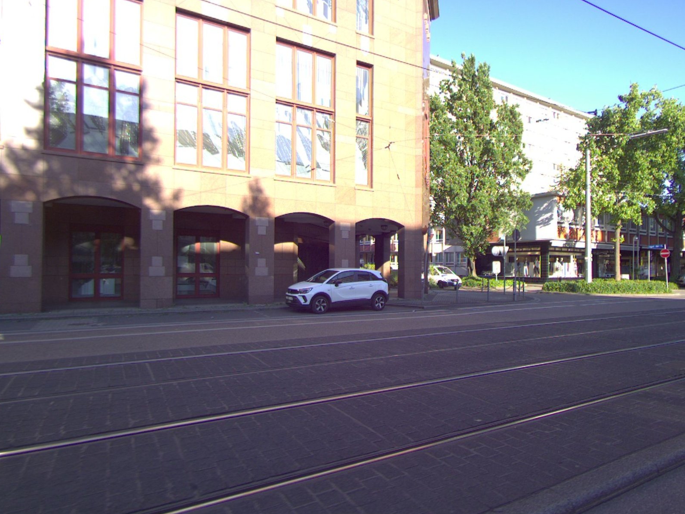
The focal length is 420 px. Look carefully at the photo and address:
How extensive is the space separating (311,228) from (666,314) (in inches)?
640

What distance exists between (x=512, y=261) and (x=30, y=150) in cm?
4040

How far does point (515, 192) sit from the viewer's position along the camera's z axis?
36.8 meters

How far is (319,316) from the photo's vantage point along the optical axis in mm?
12296

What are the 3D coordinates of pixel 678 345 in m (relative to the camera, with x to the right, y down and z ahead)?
(5.88, 1.49, 7.10)

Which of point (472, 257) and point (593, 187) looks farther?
point (472, 257)

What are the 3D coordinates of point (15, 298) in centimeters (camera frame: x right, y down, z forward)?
(-980, 121, 1326)

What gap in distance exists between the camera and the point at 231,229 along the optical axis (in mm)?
19284

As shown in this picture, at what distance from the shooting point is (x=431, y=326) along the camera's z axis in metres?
9.35

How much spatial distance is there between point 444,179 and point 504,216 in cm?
589

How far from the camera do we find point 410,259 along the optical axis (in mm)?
20230

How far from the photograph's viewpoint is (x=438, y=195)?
3956 cm

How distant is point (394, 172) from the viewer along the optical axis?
19.8 m

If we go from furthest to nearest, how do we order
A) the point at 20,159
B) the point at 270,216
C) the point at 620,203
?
the point at 620,203 > the point at 270,216 > the point at 20,159

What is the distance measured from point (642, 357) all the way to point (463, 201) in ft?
106

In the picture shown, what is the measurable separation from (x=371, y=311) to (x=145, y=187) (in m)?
8.72

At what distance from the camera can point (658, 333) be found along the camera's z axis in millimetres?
8430

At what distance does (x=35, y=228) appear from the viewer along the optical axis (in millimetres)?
13545

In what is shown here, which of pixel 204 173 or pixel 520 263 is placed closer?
pixel 204 173

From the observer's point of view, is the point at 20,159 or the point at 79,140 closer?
the point at 20,159

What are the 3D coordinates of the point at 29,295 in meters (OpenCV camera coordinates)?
(-9.52, 1.12, 13.43)

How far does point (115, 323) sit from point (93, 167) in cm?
601

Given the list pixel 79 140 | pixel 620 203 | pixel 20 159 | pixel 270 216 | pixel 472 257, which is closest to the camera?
pixel 20 159
